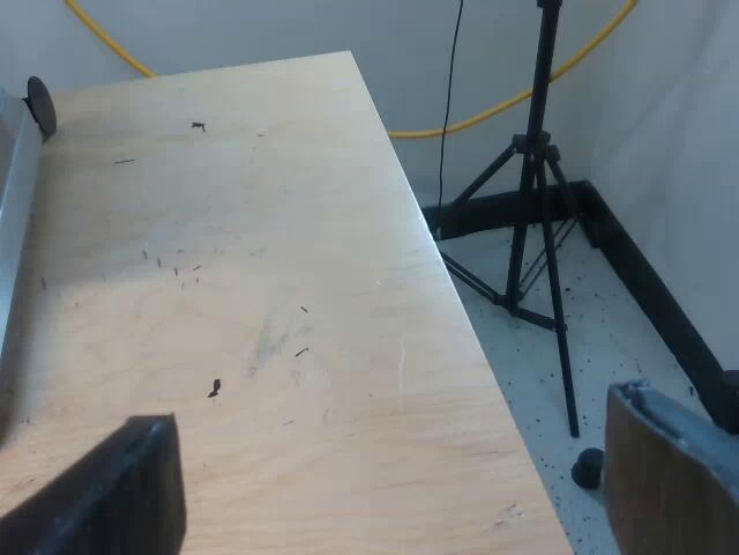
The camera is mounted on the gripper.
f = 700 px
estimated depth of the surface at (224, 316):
464 millimetres.
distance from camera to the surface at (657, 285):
1442 millimetres.
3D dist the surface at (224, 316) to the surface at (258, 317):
22 millimetres.
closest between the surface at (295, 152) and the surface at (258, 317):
The surface at (258, 317).
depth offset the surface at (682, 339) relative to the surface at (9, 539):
1317 millimetres.
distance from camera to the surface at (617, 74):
1426 millimetres.
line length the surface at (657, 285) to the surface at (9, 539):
1496 millimetres.
